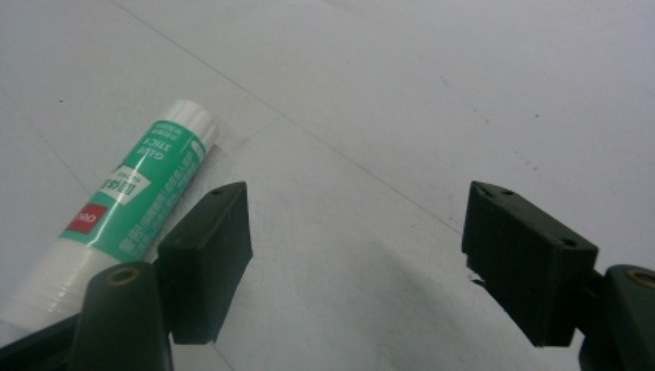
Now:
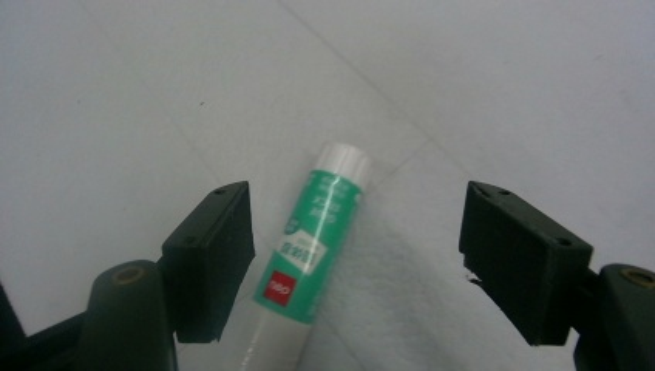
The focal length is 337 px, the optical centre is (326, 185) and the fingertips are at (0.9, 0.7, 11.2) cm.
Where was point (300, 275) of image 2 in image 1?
[113, 204]
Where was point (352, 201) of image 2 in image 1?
[187, 146]
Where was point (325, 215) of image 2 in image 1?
[150, 151]
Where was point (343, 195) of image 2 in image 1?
[175, 137]
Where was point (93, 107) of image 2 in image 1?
out of view
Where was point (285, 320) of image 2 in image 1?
[84, 249]
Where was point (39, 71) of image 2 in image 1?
out of view
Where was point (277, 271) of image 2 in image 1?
[89, 203]
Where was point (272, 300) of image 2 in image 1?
[76, 231]
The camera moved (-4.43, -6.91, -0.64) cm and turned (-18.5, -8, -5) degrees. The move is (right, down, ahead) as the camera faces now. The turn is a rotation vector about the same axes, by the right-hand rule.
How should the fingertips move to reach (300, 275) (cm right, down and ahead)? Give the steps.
Same point in image 1: (113, 204)
Lens distortion: small
With the camera's turn undone = (113, 204) rotated by (18.5, 8, 5) degrees = (171, 79)
Shift in y = 79 - 275 = -196 px
Pixels from centre = 79 - 185 = -106 px
Depth = (focal length * move down - pixels from centre * move ahead) / shift = (337 * (-6.91) - (-106) * (-0.64)) / (-196) = (-2328.67 - 67.84) / (-196) = -2396.51 / (-196) = 12.2 cm
Right of the camera = (x - centre x) * depth / focal length = (300 - 326) * 12.2 / 337 = -0.9 cm
Down from the camera = (y - centre y) * depth / focal length = (275 - 185) * 12.2 / 337 = 3.3 cm
Offset = (right, down, depth) - fingertips = (-0.9, 3.3, 12.2) - (0.9, 0.7, 11.2) = (-1.8, 2.6, 1.0) cm
Would closing now pinch that exact spot? no
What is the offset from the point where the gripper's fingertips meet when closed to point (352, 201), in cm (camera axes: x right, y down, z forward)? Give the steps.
Same point in image 1: (187, 146)
Lens distortion: small
With the camera's turn undone = (187, 146) rotated by (18.5, 8, 5) degrees = (238, 21)
Shift in y = 21 - 201 = -180 px
Pixels from centre = 21 - 185 = -164 px
Depth = (focal length * move down - pixels from centre * move ahead) / shift = (337 * (-6.91) - (-164) * (-0.64)) / (-180) = (-2328.67 - 104.96) / (-180) = -2433.63 / (-180) = 13.5 cm
Right of the camera = (x - centre x) * depth / focal length = (352 - 326) * 13.5 / 337 = 1.0 cm
Down from the camera = (y - centre y) * depth / focal length = (201 - 185) * 13.5 / 337 = 0.6 cm
Offset = (right, down, depth) - fingertips = (1.0, 0.6, 13.5) - (0.9, 0.7, 11.2) = (0.1, -0.1, 2.3) cm
Would closing now pinch that exact spot? no
